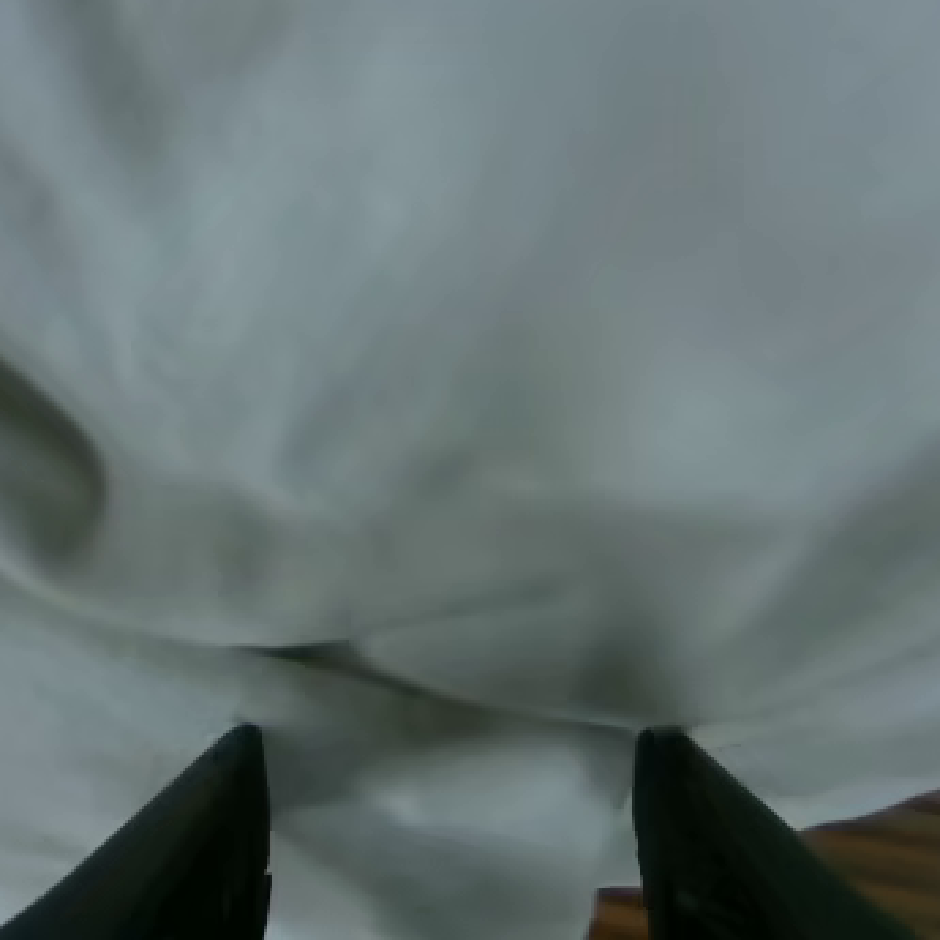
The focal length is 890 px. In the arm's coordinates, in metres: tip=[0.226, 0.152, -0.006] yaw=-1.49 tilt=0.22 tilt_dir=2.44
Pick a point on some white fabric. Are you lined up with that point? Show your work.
White fabric: at (617, 344)
Spot straight below the gripper: (473, 751)
Gap right in the image ≈ 0.011 m
Gap up in the image ≈ 0.048 m
Image right, in the arm's axes = (cos(yaw), sin(yaw)) = (cos(-1.49), sin(-1.49)) = (0.081, -0.997)
Image up, in the arm's axes = (-sin(yaw), cos(yaw)) = (0.997, 0.081)
Move = gap right · image right + gap up · image up = 0.011 · (0.081, -0.997) + 0.048 · (0.997, 0.081) = (0.049, -0.007) m
Goal = tip + move = (0.226, 0.152) + (0.049, -0.007) = (0.275, 0.145) m
Length of the move = √(0.049² + (-0.007)²) = 0.049 m
Lined up (within 0.02 m)? 0.049 ≥ 0.02, so no
